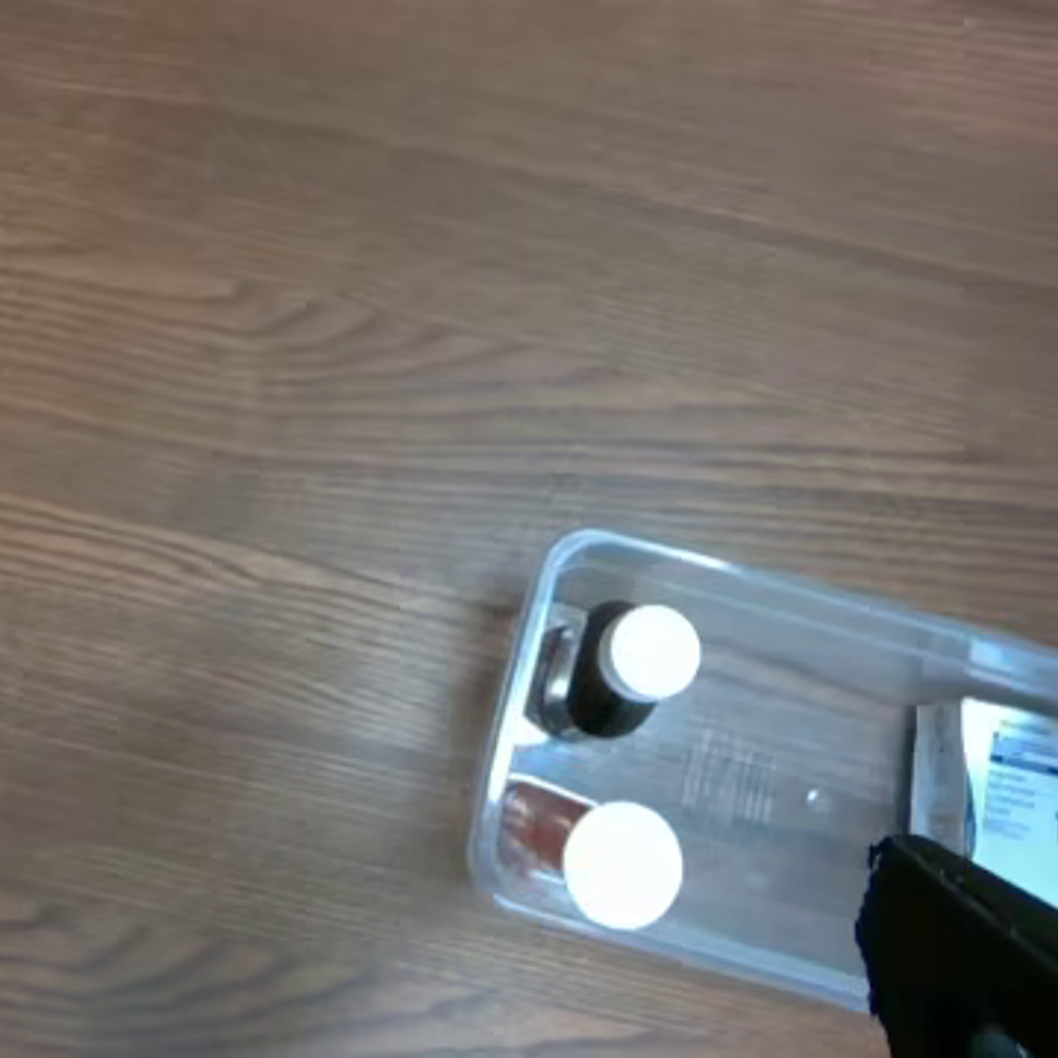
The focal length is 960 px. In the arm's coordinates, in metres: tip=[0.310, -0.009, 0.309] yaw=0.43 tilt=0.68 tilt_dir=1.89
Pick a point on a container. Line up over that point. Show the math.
Container: at (762, 759)
Spot straight below the gripper: (333, 774)
Error right in the picture: about 0.188 m
Error up in the picture: about 0.007 m
Picture right, in the arm's axes = (cos(yaw), sin(yaw)) = (cos(0.43), sin(0.43)) = (0.909, 0.417)
Picture up, in the arm's axes = (-sin(yaw), cos(yaw)) = (-0.417, 0.909)
Move = error right * picture right + error up * picture up = 0.188 * (0.909, 0.417) + 0.007 * (-0.417, 0.909) = (0.168, 0.085) m
New position = tip + move = (0.310, -0.009) + (0.168, 0.085) = (0.478, 0.076) m
Length of the move = sqrt(0.168^2 + 0.085^2) = 0.188 m
Lined up before moving (within 0.02 m)? 0.188 >= 0.02, so no
